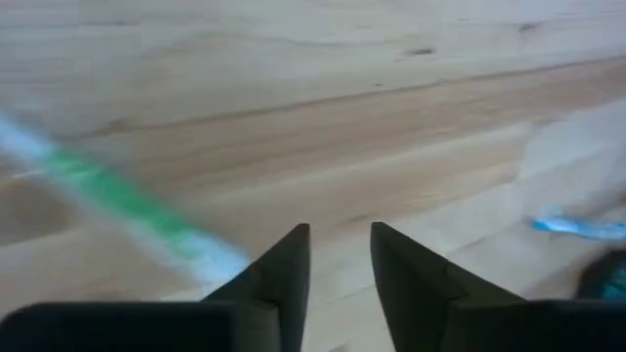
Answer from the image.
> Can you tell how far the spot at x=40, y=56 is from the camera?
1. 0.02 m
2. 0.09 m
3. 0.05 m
2
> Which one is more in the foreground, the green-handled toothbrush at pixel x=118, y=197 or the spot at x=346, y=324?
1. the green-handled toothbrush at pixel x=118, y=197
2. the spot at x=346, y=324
1
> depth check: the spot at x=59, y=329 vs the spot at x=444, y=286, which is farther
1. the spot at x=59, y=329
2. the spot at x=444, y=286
2
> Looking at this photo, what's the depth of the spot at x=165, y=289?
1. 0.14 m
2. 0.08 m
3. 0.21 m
1
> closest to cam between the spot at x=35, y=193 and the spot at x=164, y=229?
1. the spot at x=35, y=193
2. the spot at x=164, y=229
1
